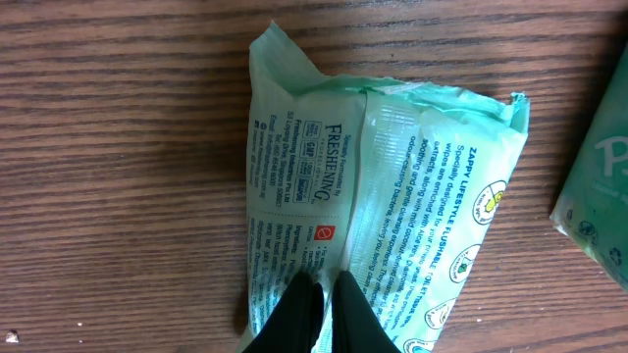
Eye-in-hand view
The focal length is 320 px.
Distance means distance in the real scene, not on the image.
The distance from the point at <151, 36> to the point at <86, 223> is 73 mm.
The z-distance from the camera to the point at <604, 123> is 95 mm.
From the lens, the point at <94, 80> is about 98 mm away.
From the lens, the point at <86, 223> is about 117 mm away.
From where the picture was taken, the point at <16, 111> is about 101 mm away.
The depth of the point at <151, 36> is 93 mm.
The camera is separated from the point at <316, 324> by 92 mm.
